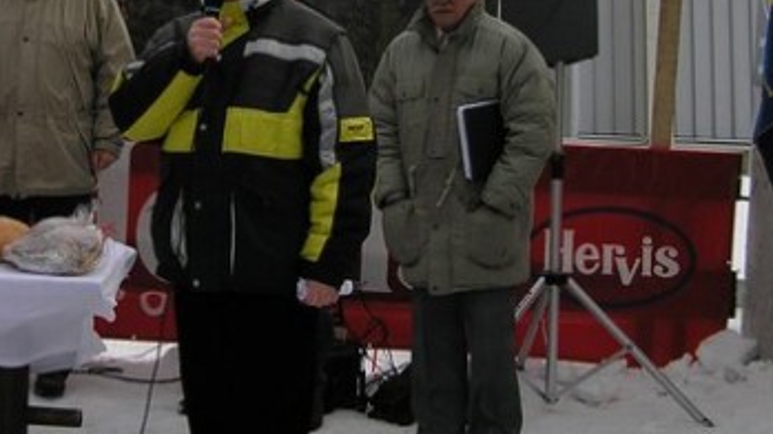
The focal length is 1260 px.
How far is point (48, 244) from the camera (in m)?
3.840
